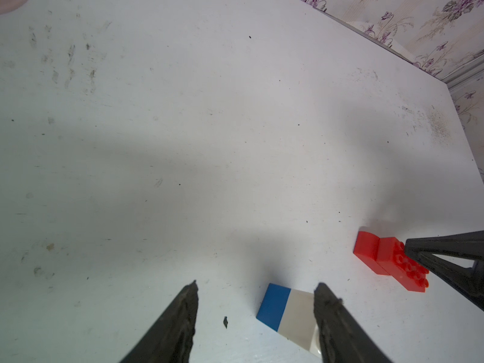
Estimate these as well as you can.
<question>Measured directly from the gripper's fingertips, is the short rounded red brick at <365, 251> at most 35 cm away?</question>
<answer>Yep</answer>
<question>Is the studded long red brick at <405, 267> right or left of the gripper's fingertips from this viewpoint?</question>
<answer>right</answer>
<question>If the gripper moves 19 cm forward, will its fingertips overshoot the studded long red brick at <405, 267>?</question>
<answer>Yep</answer>
